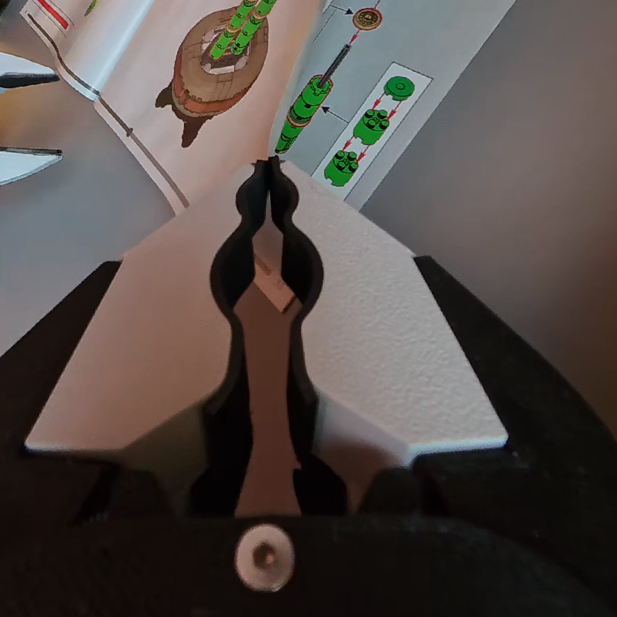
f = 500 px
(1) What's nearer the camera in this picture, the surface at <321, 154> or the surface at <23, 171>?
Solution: The surface at <321, 154>
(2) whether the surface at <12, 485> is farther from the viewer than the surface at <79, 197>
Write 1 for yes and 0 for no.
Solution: 0
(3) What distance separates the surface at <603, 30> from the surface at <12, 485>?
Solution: 16.2 cm
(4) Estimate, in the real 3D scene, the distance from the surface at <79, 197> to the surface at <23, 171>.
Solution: 4.1 cm
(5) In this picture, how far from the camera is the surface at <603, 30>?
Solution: 12.8 cm
